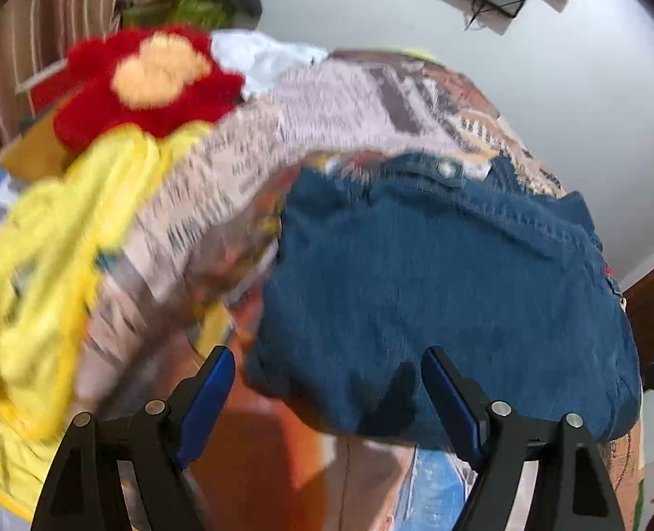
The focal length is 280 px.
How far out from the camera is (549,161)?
3.556ft

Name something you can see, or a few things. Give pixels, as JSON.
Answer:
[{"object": "yellow garment", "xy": [36, 293]}]

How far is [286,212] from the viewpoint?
0.20m

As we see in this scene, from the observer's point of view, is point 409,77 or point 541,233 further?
point 409,77

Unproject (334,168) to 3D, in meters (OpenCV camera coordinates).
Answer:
(0.007, -0.084, 0.236)

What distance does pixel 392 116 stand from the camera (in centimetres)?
37.7

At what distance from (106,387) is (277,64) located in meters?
0.50

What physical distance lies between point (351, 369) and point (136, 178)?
0.20m

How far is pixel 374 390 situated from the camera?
135 millimetres

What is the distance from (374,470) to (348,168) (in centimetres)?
23.5

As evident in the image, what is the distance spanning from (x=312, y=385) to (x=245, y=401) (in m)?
0.05

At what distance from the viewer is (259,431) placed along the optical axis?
141 millimetres

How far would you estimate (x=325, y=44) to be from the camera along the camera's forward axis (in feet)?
3.55

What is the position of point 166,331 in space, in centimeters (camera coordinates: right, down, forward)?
(-10.7, 4.3, 16.4)

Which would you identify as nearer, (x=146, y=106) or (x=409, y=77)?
(x=146, y=106)

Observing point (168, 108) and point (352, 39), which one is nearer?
point (168, 108)

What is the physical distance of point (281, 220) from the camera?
202 mm

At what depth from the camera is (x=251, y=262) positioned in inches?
7.51
